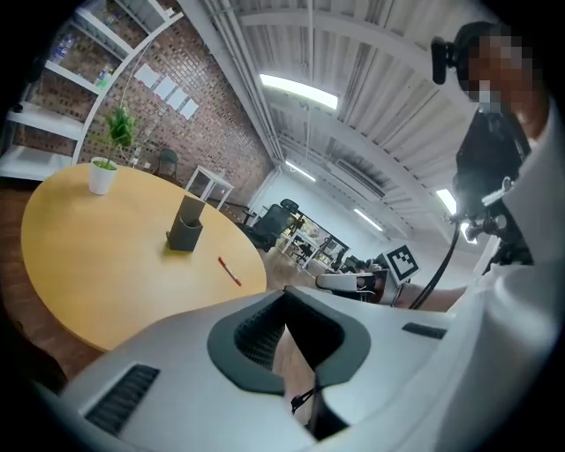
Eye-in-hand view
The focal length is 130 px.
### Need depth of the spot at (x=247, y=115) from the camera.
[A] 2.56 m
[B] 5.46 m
[A]

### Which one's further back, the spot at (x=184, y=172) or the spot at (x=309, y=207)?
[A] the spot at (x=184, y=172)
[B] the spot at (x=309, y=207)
[B]

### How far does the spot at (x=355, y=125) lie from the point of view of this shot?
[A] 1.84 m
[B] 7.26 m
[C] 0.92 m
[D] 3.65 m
[A]

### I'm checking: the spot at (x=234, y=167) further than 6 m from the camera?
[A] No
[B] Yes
[A]

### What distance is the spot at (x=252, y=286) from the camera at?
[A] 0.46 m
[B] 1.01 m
[A]

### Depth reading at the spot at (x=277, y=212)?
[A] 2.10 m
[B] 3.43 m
[A]

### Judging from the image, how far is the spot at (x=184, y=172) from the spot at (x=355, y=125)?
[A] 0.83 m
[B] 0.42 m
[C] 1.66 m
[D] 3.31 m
[D]

